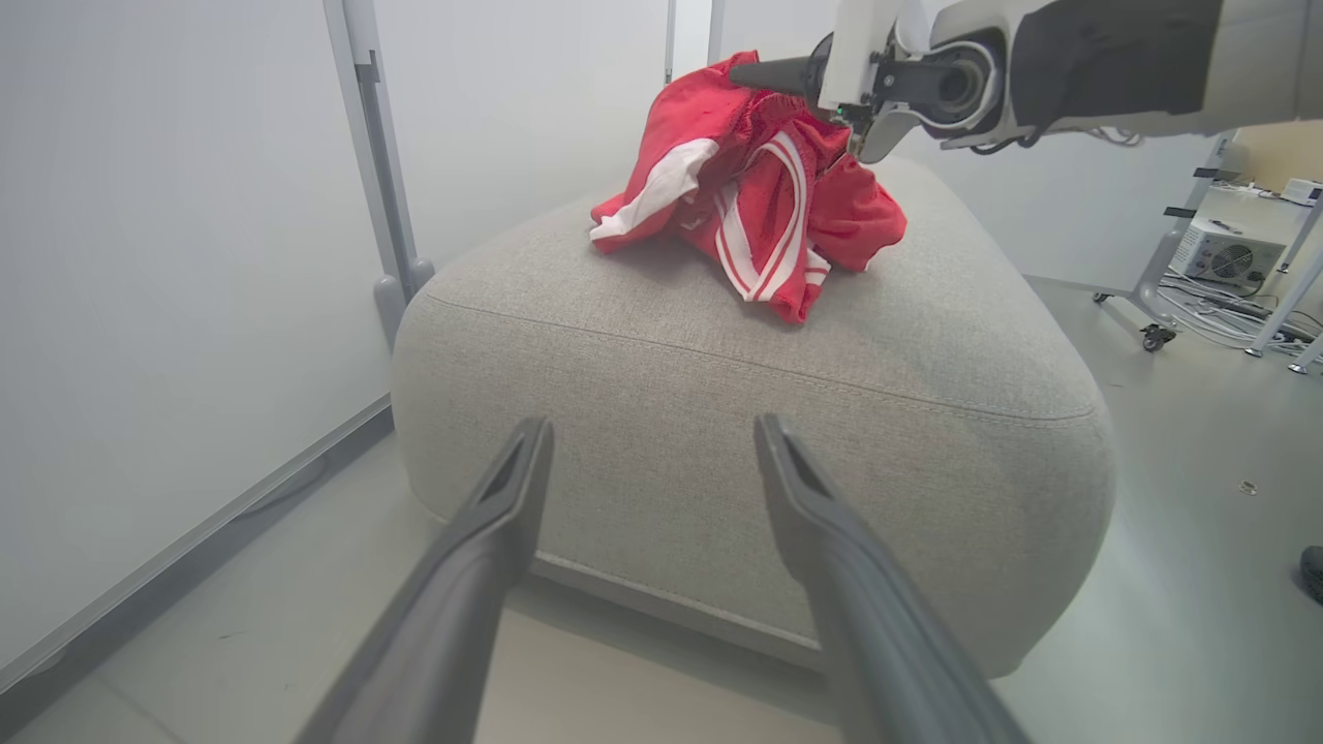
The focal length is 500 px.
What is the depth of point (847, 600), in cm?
6.5
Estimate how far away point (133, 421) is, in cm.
43.2
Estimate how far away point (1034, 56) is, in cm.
21.2
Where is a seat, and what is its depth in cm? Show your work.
Position in the image: (662, 341)
Edge pixels: (392, 381), (1112, 429)
Span in pixels = sqrt((1112 - 392)**2 + (429 - 381)**2) = 722 px
True span ~ 52.9 cm
Depth = focal length * true span / span in pixels = 500 * 52.9 / 722 = 36.6 cm
